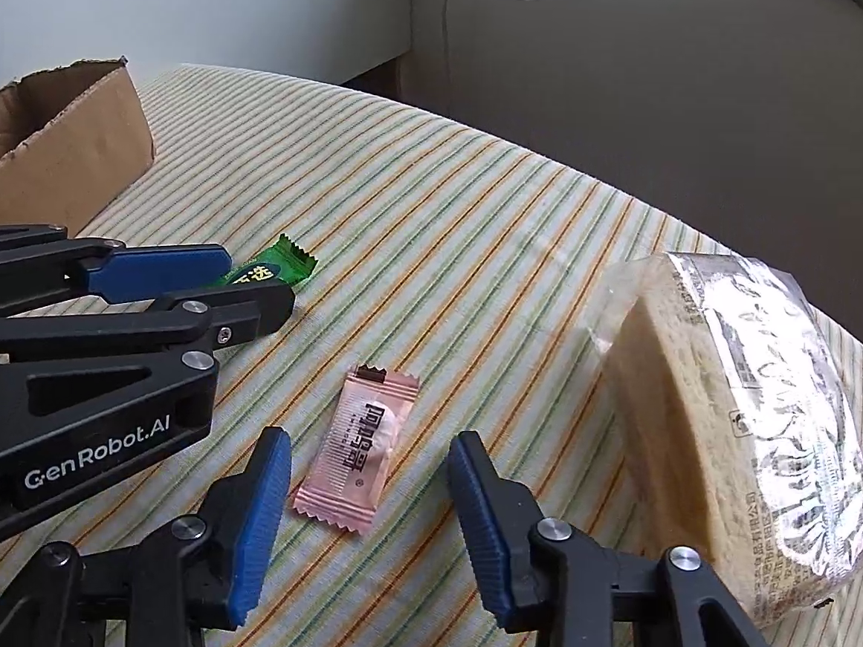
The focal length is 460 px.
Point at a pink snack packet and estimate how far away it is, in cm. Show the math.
Location: (339, 492)
Edges: (326, 434), (392, 457)
Size in the image = sqrt((392 - 326)**2 + (457 - 434)**2) = 70 px
Real size ~ 1.9 cm
Distance = focal length * real size / size in the image = 460 * 1.9 / 70 = 12.5 cm
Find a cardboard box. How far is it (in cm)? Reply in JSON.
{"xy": [62, 140], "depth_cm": 16.3}
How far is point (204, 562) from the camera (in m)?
0.068
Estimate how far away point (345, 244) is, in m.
0.178
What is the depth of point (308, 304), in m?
0.161
